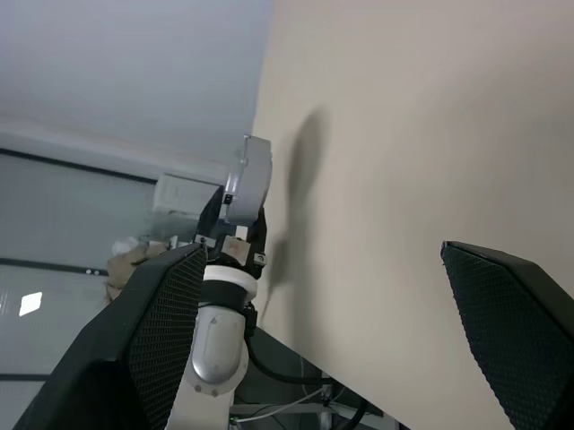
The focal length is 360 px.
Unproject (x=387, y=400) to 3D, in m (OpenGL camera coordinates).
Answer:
(0.057, -0.102, -0.192)

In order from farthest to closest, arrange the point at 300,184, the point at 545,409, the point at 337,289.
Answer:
the point at 300,184, the point at 337,289, the point at 545,409

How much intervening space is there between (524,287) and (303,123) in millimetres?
343

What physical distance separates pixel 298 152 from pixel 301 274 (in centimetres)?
14.2

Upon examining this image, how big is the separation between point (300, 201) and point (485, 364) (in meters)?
0.28

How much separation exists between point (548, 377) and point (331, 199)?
0.781ft

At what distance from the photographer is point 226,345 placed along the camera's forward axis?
0.28 meters

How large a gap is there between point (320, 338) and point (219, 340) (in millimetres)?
81

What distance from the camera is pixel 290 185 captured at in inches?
15.69

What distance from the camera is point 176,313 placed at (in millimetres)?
77

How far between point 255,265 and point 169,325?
264 mm

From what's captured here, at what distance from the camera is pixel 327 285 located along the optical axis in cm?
27.8

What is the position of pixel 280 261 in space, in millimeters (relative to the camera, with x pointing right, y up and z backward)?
(-2, -51, -389)

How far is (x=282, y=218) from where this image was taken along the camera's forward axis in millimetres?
404

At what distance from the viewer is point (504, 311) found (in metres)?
0.07

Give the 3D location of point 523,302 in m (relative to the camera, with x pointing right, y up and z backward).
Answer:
(0.046, -0.017, -0.067)

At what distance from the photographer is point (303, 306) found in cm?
30.9

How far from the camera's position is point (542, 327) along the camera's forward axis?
0.205 ft

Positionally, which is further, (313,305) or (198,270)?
(313,305)

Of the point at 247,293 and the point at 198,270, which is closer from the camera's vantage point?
the point at 198,270

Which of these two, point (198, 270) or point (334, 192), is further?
point (334, 192)

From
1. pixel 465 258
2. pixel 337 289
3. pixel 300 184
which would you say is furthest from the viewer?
pixel 300 184

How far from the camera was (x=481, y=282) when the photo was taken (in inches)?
3.19
